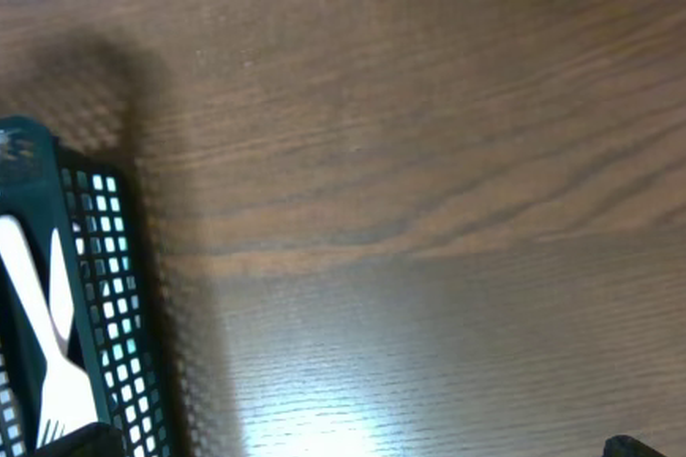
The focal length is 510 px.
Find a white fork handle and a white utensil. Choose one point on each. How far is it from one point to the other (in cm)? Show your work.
White fork handle: at (8, 236), depth: about 33.8 cm
White utensil: at (68, 413), depth: about 33.8 cm
Offset across the image: about 12.4 cm
Depth offset = 33.8 - 33.8 = 0.0 cm
Straight-line distance = sqrt(offset across the image^2 + depth offset^2) = sqrt(12.4^2 + 0.0^2) = 12.4 cm
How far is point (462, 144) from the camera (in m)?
0.303
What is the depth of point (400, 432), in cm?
32.8
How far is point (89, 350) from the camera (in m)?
0.259
